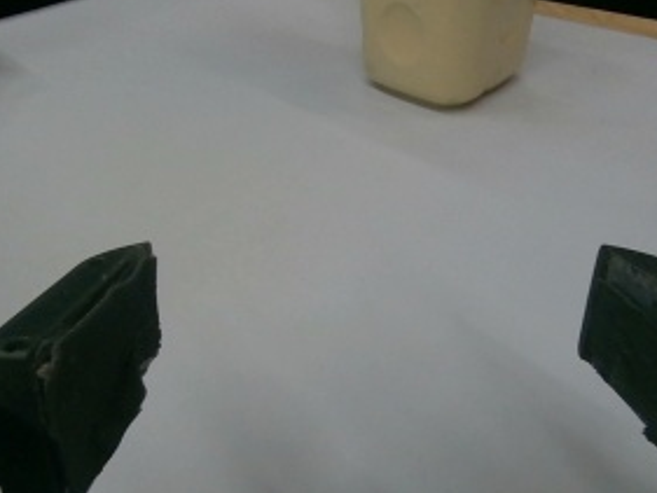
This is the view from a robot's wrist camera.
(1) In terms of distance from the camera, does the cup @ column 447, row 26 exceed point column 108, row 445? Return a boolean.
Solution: True
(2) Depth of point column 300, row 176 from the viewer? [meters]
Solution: 0.261 m, roughly.
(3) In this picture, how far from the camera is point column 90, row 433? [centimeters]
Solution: About 6.9 cm from the camera.
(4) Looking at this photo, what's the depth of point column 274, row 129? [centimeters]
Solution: 29.8 cm from the camera.
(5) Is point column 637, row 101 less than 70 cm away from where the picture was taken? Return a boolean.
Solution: True
